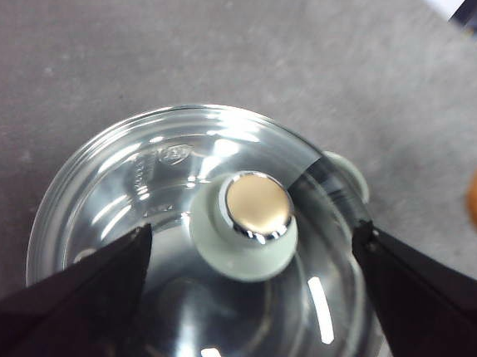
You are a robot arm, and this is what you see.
Say the depth of the lid. Give it in metres. A rough figure will do. Answer in JSON. -> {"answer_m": 0.23}
How far does the camera sit from the knob? Give it in metres. A rough figure will do. Answer in JSON. -> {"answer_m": 0.21}
Ignore everything else; how wide is the knob? Give it in metres. A rough figure will do. Answer in JSON. -> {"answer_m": 0.06}
